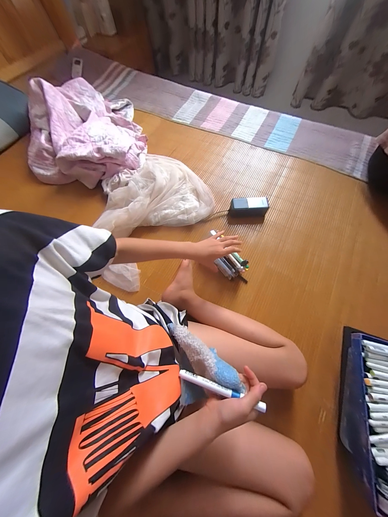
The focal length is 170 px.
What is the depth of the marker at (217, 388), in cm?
27.5
